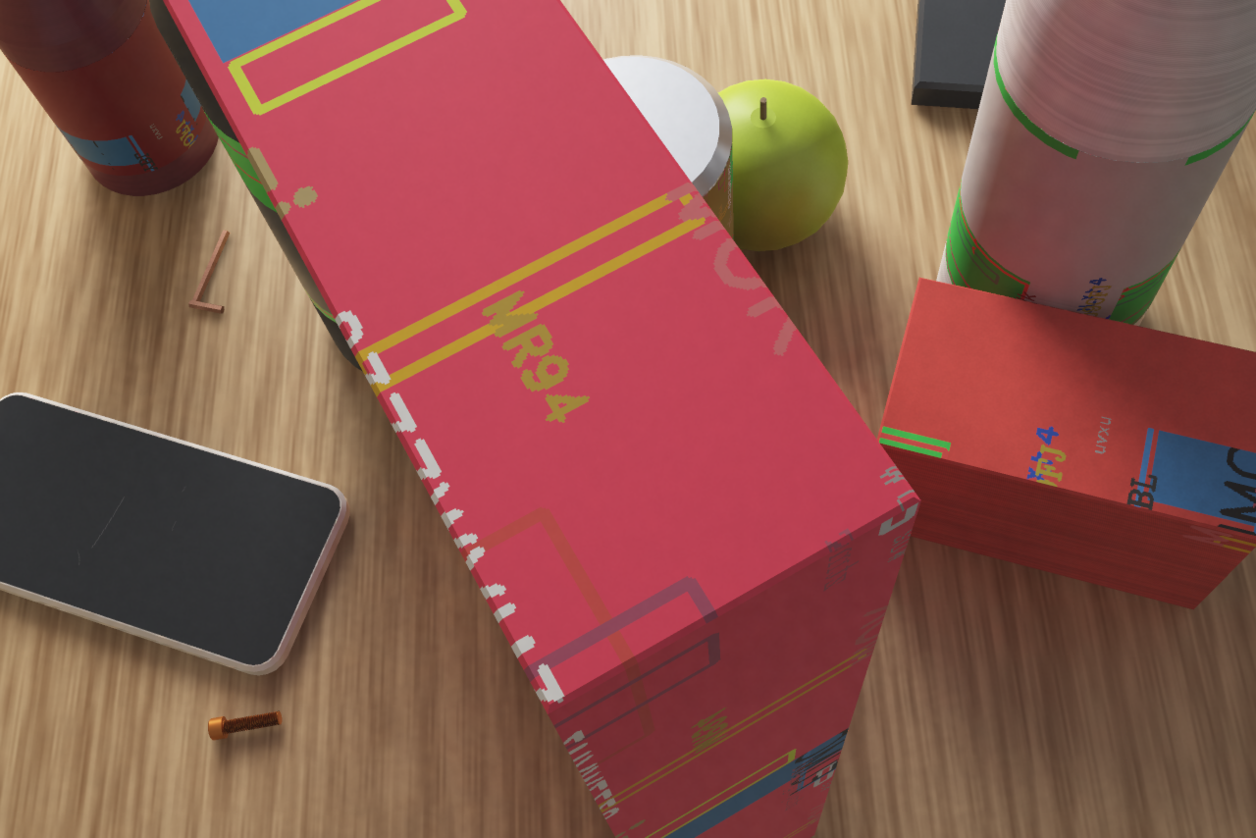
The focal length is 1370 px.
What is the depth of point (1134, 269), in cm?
43.4
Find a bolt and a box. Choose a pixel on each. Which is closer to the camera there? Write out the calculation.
Bolt: pixel (241, 724), depth ≈ 47.9 cm
Box: pixel (1075, 443), depth ≈ 43.1 cm
Compare the depths: 43.1 < 47.9
Closer: box
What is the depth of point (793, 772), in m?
0.321
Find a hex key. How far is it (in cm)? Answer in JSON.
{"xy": [207, 277], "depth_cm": 56.4}
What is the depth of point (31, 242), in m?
0.581
